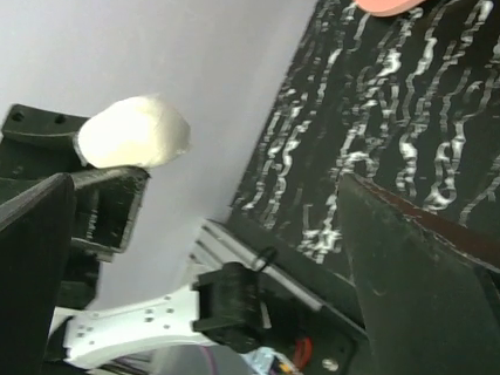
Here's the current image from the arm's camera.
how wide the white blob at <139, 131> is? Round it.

3 centimetres

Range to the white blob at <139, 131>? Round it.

21 centimetres

